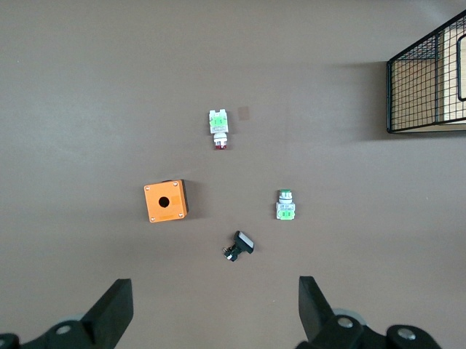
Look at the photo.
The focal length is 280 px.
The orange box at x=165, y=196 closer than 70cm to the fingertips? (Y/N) Y.
